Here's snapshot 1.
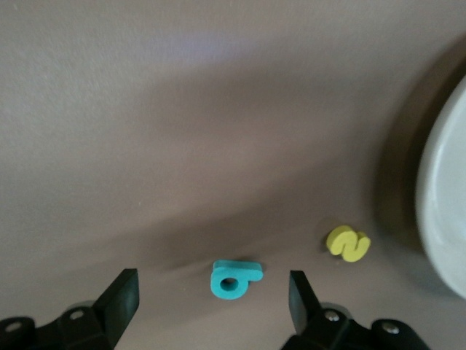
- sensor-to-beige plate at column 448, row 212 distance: 18 centimeters.
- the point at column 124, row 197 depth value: 16 centimeters.
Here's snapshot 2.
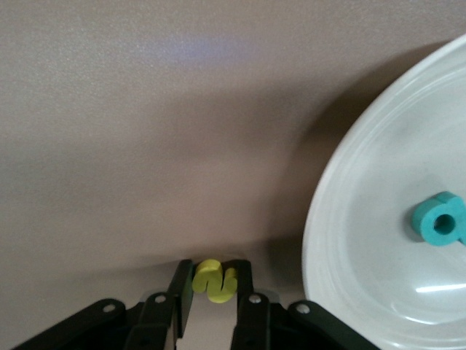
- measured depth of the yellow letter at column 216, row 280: 15 centimeters.
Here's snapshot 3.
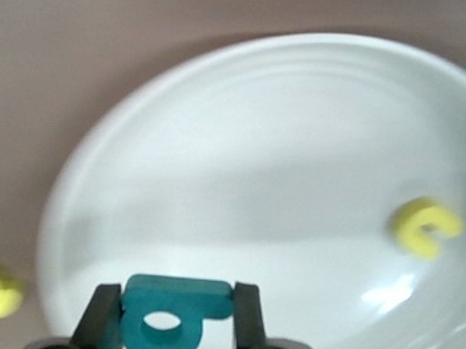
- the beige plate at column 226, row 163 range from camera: 22 centimeters.
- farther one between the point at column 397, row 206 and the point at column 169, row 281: The point at column 397, row 206.
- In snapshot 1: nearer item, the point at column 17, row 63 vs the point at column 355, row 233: The point at column 17, row 63.
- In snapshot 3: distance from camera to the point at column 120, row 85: 20 centimeters.
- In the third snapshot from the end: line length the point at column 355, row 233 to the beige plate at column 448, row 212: 6 centimeters.
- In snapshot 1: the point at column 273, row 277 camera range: 19 centimeters.
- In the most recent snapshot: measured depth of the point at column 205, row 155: 21 centimeters.
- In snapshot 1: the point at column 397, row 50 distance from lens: 15 centimeters.
